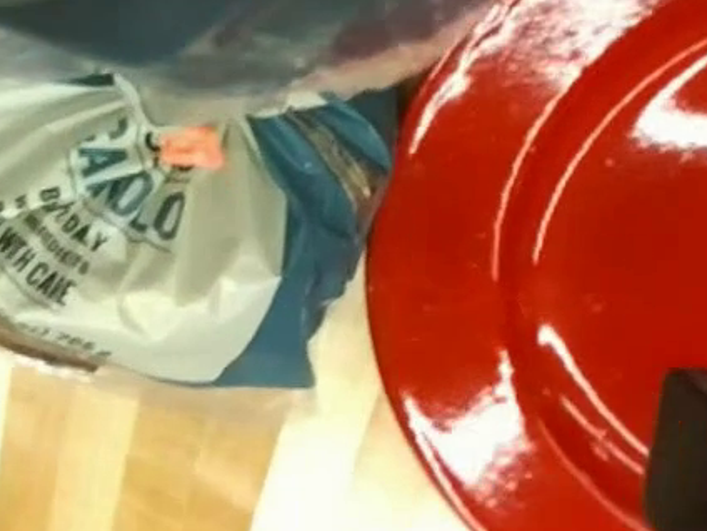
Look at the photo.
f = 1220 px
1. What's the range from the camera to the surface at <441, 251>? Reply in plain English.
The distance from the camera to the surface at <441, 251> is 14.9in.
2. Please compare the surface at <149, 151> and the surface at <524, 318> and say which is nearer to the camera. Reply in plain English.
When the surface at <149, 151> and the surface at <524, 318> are compared by distance to the camera, the closer is the surface at <149, 151>.
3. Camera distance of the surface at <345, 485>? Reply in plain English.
From the viewpoint of this photo, the surface at <345, 485> is 17.5in away.
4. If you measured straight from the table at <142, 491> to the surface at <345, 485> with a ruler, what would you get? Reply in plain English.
The distance from the table at <142, 491> to the surface at <345, 485> is 3.4in.
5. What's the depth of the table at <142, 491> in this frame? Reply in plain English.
The table at <142, 491> lies at roughly 18.7in from the camera.
